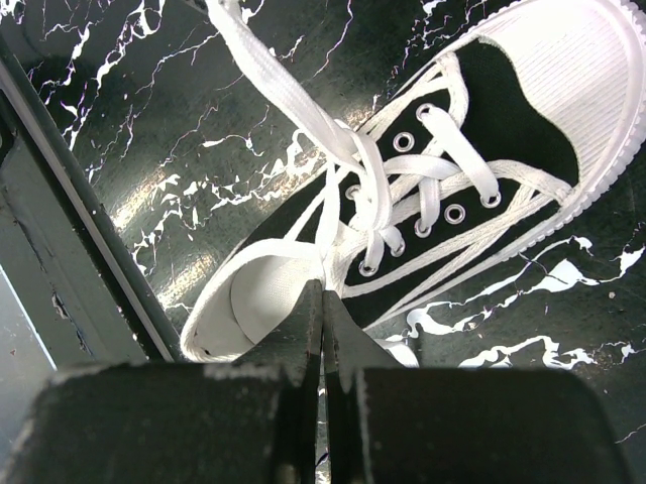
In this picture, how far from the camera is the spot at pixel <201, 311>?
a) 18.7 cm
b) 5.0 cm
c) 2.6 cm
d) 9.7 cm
a
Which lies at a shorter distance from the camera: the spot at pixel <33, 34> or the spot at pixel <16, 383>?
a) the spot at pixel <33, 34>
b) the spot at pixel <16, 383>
a
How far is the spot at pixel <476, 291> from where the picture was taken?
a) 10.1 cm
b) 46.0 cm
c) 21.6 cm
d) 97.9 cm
c
